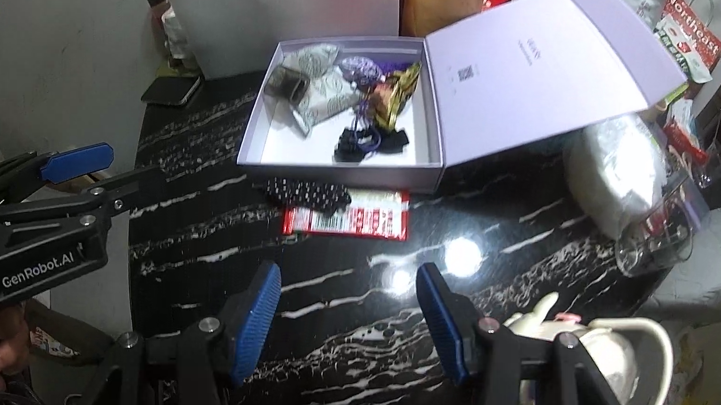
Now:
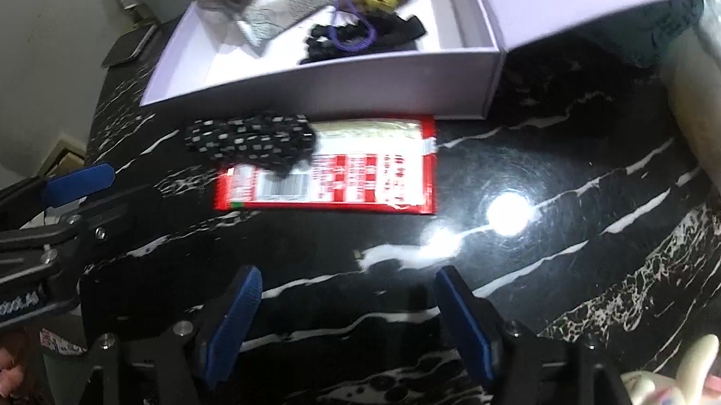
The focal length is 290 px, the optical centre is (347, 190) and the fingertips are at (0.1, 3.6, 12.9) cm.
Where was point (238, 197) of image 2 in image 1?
[299, 227]
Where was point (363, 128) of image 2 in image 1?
[372, 195]
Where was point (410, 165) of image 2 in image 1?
[395, 215]
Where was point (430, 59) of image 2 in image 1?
[410, 168]
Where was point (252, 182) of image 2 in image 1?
[309, 218]
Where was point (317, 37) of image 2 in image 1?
[346, 137]
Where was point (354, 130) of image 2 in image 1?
[368, 196]
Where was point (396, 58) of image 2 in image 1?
[390, 166]
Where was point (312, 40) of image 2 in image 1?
[343, 138]
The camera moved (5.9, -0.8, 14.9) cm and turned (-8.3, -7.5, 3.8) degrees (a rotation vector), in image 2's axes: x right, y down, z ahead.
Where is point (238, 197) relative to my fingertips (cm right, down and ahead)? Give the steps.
Same point in image 1: (299, 227)
Lens distortion: small
With the camera's turn undone = (299, 227) rotated by (8.3, 7.5, -3.8) degrees = (339, 186)
Shift in x = 339 − 238 = 101 px
Pixels from centre = 339 − 347 = -8 px
Depth = (focal length × move right − pixels from centre × move ahead) ÷ shift = (290 × 5.9 − (-8) × 14.9) ÷ 101 = (1711 − (-119.2)) ÷ 101 = 1830.2 ÷ 101 = 18.1 cm
Right of the camera ≈ -7.2 cm
Down from the camera ≈ 0.5 cm
From the fingertips = (right, down, depth) − fingertips = (-7.2, 0.5, 18.1) − (0.1, 3.6, 12.9) = (-7.3, -3.1, 5.2) cm
Would the fingertips close on that exact spot? no
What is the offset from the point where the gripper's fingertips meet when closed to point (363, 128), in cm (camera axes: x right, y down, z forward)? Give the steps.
Same point in image 1: (372, 195)
Lens distortion: small
With the camera's turn undone = (372, 195) rotated by (8.3, 7.5, -3.8) degrees = (410, 149)
Shift in x = 410 − 363 = 47 px
Pixels from centre = 410 − 347 = 63 px
Depth = (focal length × move right − pixels from centre × move ahead) ÷ shift = (290 × 5.9 − 63 × 14.9) ÷ 47 = (1711 − 938.7) ÷ 47 = 772.3 ÷ 47 = 16.4 cm
Right of the camera = (x − centre x) × depth ÷ focal length = (363 − 347) × 16.4 ÷ 290 = 0.9 cm
Down from the camera = (y − centre y) × depth ÷ focal length = (128 − 190) × 16.4 ÷ 290 = -3.5 cm
From the fingertips = (right, down, depth) − fingertips = (0.9, -3.5, 16.4) − (0.1, 3.6, 12.9) = (0.8, -7.1, 3.5) cm
Would the fingertips close on that exact spot? no
